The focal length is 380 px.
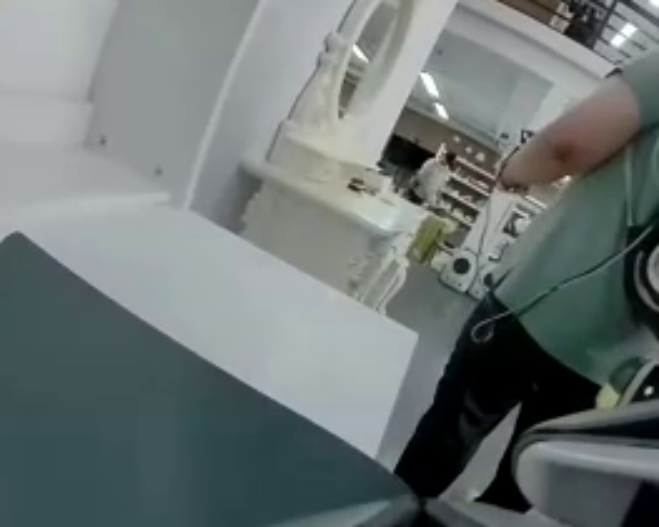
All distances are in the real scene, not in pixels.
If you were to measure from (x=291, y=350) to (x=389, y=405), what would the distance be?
0.10 meters

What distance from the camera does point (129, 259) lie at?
0.36m

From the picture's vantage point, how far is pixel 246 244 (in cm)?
51.8

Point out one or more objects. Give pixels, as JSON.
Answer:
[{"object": "grey cover", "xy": [46, 450]}]

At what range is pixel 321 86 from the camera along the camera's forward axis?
1157 mm

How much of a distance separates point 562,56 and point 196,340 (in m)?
4.31

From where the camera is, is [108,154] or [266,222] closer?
[108,154]

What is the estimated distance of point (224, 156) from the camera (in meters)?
0.99

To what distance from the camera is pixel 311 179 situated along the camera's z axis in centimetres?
116.6

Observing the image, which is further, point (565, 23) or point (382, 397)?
point (565, 23)

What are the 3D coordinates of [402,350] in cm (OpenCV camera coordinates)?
(8.2, 10.0, 42.2)

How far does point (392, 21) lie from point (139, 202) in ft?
4.60

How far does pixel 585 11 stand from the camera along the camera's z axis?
324.6cm

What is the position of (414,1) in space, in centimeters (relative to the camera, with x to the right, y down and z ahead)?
(28.3, -102.6, 132.3)

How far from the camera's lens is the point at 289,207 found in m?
1.08

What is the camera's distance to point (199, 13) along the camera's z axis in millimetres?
474

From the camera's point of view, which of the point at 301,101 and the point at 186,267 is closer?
the point at 186,267

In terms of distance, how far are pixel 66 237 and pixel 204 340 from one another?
0.18 m
